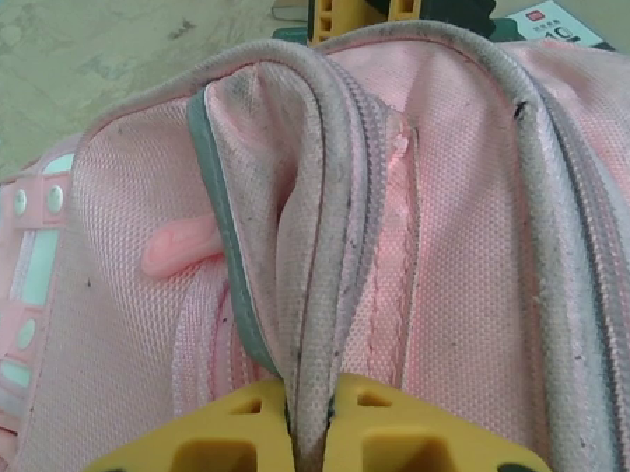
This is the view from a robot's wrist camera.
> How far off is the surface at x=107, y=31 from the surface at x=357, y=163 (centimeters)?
Roughly 54 cm.
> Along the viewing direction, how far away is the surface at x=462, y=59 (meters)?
About 0.12 m.
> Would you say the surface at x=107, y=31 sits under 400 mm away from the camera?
No
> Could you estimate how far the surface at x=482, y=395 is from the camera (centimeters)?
It's about 10 cm away.
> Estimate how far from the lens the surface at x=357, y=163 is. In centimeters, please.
It's roughly 9 cm from the lens.
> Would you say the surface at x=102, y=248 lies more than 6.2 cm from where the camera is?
Yes
